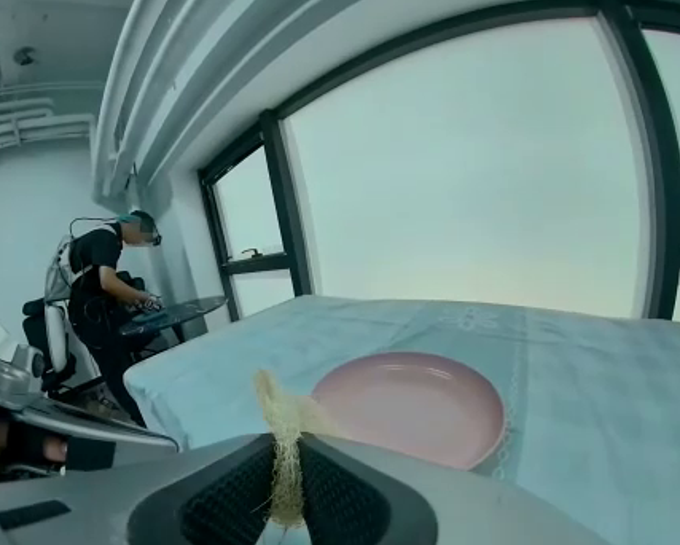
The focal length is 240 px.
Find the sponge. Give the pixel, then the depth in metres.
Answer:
[282, 446], 0.086 metres

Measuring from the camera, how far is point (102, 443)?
0.221 feet

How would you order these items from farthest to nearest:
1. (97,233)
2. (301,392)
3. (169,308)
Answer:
1. (169,308)
2. (97,233)
3. (301,392)

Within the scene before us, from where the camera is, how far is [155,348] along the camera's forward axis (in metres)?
1.939

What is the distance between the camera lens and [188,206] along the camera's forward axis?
1.742m

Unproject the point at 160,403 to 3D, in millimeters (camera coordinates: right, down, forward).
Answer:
(-348, 252, 338)

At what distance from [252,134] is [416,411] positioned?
5.570 ft

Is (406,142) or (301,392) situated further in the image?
(406,142)

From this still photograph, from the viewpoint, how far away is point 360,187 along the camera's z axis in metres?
1.200

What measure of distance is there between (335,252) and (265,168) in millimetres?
733

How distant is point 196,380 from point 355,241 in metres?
1.026

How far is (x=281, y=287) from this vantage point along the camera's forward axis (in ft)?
5.330

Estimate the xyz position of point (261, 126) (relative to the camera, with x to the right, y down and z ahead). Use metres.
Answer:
(-0.427, -0.891, 1.316)

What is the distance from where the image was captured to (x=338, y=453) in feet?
0.264

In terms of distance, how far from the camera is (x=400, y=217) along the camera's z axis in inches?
44.17

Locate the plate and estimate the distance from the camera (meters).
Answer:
[411,408], 0.307 meters

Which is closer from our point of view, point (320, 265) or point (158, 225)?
point (320, 265)

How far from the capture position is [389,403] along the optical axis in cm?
32.1

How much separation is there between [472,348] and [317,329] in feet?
1.251
